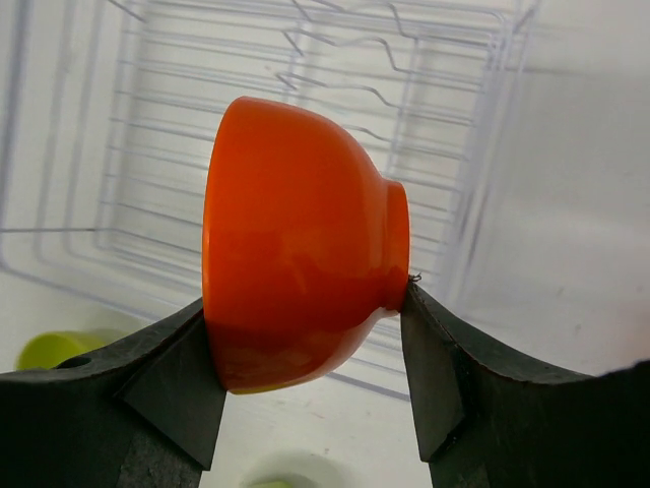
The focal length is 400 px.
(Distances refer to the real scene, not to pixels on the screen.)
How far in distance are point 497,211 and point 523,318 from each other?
3.93 inches

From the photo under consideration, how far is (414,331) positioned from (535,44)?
336 mm

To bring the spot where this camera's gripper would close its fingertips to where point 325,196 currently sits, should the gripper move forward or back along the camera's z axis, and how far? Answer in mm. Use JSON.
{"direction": "back", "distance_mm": 38}

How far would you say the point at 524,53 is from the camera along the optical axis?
346mm

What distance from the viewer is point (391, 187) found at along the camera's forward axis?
0.136 m

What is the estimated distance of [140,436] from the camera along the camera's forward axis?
0.074 metres

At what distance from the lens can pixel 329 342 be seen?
0.378 feet

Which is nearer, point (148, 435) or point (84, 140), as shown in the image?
point (148, 435)

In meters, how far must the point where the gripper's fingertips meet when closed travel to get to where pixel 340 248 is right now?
0.043

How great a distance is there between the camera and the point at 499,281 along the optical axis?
1.191 ft

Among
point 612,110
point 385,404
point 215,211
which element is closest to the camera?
point 215,211

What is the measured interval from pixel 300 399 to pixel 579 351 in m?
0.269

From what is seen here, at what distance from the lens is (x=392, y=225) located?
5.05 inches

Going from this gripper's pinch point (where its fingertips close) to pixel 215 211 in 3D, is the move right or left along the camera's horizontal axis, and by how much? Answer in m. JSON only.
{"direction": "left", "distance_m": 0.024}

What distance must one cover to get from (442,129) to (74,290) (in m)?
0.450

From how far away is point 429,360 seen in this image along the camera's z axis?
0.335 feet

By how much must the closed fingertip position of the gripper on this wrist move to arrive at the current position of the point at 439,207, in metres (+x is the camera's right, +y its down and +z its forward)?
(0.104, -0.050, 0.221)

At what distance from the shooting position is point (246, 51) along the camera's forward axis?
1.320ft

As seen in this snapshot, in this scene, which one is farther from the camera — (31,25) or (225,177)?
(31,25)

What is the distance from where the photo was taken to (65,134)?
1.502 feet

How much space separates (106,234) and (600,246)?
0.505 metres

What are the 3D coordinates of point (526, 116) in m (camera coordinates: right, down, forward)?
(0.171, -0.110, 0.349)

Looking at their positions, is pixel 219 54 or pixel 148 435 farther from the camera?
pixel 219 54

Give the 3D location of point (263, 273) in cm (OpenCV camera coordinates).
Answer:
(-1.8, 0.8, 10.2)

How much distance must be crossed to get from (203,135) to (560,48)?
0.345 metres

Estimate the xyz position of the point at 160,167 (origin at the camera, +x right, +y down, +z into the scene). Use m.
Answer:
(-0.187, -0.081, 0.433)

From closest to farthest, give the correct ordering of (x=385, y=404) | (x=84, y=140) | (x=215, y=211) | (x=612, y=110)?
(x=215, y=211) < (x=612, y=110) < (x=385, y=404) < (x=84, y=140)
